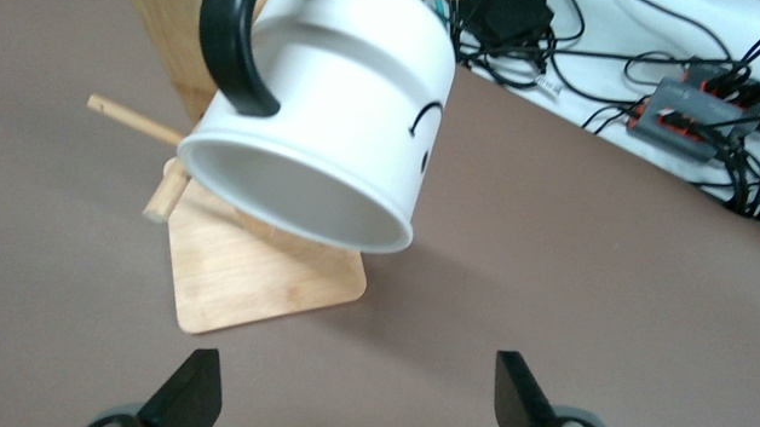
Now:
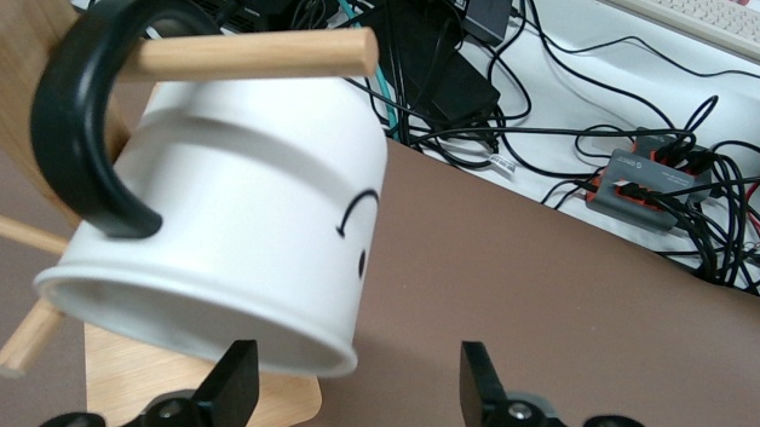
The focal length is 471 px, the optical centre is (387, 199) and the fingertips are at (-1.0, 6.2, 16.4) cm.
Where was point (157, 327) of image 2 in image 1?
[257, 195]
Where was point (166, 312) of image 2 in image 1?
[270, 180]
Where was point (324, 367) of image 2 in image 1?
[385, 242]
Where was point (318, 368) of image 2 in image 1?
[379, 243]
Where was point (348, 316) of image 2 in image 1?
[410, 201]
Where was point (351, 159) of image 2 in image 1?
[429, 67]
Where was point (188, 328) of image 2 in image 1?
[281, 198]
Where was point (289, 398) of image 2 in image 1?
[338, 281]
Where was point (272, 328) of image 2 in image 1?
[354, 198]
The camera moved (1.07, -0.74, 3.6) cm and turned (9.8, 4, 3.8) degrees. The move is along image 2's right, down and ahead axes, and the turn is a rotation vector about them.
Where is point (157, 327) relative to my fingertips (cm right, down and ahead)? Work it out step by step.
In image 1: (257, 195)
Lens distortion: small
With the camera's turn undone = (257, 195) rotated by (-9.8, -4, -3.8) degrees = (221, 287)
Parallax in x = 221 - 157 = 64 px
Pixels from centre = 221 - 387 = -166 px
Depth = (focal length × move right - pixels from centre × move ahead) / parallax = (471 × 1.07 - (-166) × 3.6) / 64 = (503.97 - (-597.6)) / 64 = 1101.57 / 64 = 17.2 cm
Right of the camera = (x - centre x) × depth / focal length = (157 - 387) × 17.2 / 471 = -8.4 cm
Down from the camera = (y - centre y) × depth / focal length = (327 - 199) × 17.2 / 471 = 4.7 cm
Offset = (right, down, depth) - fingertips = (-8.4, 4.7, 17.2) - (-1.0, 6.2, 16.4) = (-7.4, -1.5, 0.8) cm
Between the fingers? no
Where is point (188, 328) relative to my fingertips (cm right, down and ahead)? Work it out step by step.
In image 1: (281, 198)
Lens distortion: small
With the camera's turn undone = (281, 198) rotated by (-9.8, -4, -3.8) degrees = (247, 289)
Parallax in x = 247 - 188 = 59 px
Pixels from centre = 247 - 387 = -140 px
Depth = (focal length × move right - pixels from centre × move ahead) / parallax = (471 × 1.07 - (-140) × 3.6) / 59 = (503.97 - (-504)) / 59 = 1007.97 / 59 = 17.1 cm
Right of the camera = (x - centre x) × depth / focal length = (188 - 387) × 17.1 / 471 = -7.2 cm
Down from the camera = (y - centre y) × depth / focal length = (328 - 199) × 17.1 / 471 = 4.7 cm
Offset = (right, down, depth) - fingertips = (-7.2, 4.7, 17.1) - (-1.0, 6.2, 16.4) = (-6.2, -1.5, 0.7) cm
Between the fingers? no
